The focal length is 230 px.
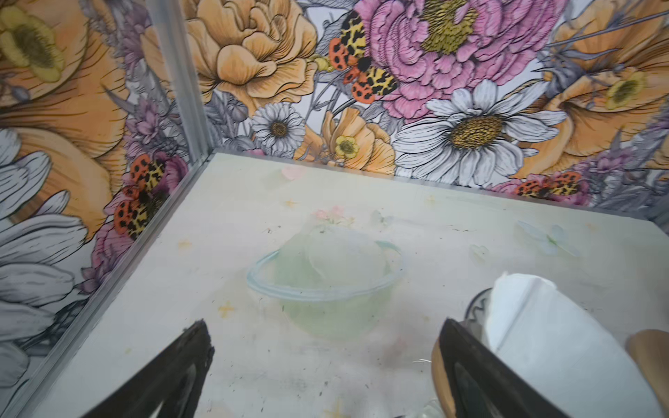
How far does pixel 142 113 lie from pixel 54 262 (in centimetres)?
24.6

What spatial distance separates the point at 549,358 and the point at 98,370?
0.447 metres

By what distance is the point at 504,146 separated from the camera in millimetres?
544

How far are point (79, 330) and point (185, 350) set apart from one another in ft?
1.311

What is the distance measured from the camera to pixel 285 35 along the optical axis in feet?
1.453

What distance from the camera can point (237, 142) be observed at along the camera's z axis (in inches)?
23.69

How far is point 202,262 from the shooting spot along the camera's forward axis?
1.226 ft

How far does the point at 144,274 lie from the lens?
1.145 ft

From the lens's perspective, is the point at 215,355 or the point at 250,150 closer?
the point at 215,355

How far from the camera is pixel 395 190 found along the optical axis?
21.88 inches

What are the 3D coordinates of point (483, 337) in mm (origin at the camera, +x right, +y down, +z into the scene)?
(110, 89, 164)

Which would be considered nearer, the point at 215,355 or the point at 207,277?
the point at 215,355

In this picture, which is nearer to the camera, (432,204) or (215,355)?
(215,355)

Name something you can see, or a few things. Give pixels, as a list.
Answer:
- clear bowl (253, 279)
- wooden collar (648, 351)

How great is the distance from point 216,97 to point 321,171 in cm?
28.1

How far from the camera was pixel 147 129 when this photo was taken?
1.408ft

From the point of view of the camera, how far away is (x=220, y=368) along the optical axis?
0.933ft

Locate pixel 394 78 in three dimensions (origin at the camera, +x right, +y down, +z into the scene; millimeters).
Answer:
(137, -230, 472)
